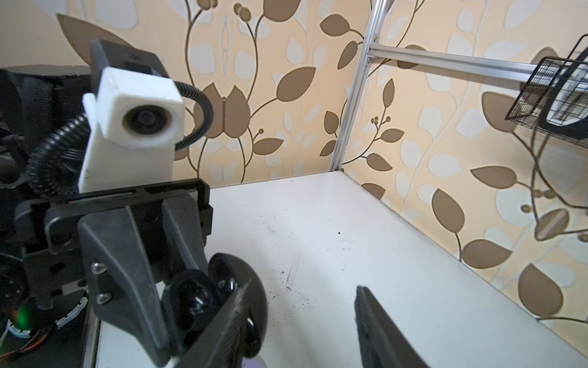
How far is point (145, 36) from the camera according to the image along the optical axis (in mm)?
440

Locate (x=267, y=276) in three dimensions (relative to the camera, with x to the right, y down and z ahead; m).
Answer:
(-0.048, 0.163, 0.406)

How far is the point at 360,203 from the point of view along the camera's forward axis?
685mm

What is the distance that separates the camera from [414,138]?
2.058 feet

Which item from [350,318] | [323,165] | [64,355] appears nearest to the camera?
[64,355]

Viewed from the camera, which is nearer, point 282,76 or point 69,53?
point 69,53

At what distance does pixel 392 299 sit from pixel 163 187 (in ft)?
1.430

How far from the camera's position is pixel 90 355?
0.277 meters

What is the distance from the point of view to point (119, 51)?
0.358ft

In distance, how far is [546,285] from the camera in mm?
430

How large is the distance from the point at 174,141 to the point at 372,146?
733 mm

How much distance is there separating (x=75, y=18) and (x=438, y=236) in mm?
933

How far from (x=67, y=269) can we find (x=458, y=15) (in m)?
0.796

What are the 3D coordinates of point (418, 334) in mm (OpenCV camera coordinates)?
(215, 242, 362)

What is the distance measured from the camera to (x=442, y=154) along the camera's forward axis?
0.569 metres

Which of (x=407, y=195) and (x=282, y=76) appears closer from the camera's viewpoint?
(x=282, y=76)

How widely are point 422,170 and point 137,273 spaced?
694 mm

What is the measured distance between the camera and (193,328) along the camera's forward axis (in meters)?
0.100

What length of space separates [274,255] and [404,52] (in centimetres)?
64.1

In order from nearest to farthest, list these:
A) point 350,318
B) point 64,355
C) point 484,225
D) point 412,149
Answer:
point 64,355
point 350,318
point 484,225
point 412,149

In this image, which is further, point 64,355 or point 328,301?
point 328,301

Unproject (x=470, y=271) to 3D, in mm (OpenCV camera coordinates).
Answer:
(436, 203, 509)

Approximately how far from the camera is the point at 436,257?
20.98 inches
